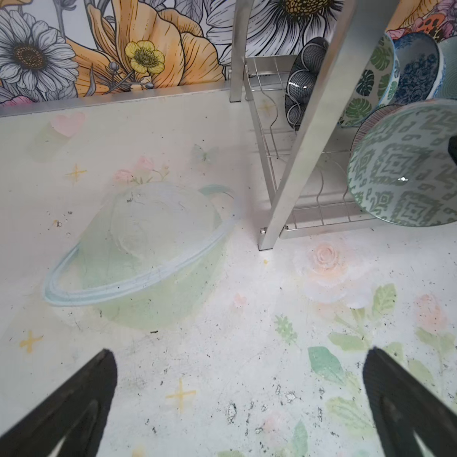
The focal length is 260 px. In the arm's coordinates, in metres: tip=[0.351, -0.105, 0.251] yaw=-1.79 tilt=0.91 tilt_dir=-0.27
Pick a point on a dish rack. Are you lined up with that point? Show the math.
Dish rack: pixel (305, 157)
Spot straight below the gripper: (228, 357)
Offset right in the image ≈ 0.052 m
Offset up in the image ≈ 0.125 m
Image right, in the arm's axes = (cos(yaw), sin(yaw)) = (cos(-1.79), sin(-1.79)) = (-0.217, -0.976)
Image up, in the arm's axes = (-sin(yaw), cos(yaw)) = (0.976, -0.217)
Move = offset right · image right + offset up · image up = 0.052 · (-0.217, -0.976) + 0.125 · (0.976, -0.217) = (0.111, -0.078) m
Target = tip + move = (0.351, -0.105) + (0.111, -0.078) = (0.462, -0.183) m
Distance to move = √(0.111² + (-0.078)²) = 0.136 m
Lined up (within 0.02 m)? 0.136 ≥ 0.02, so no
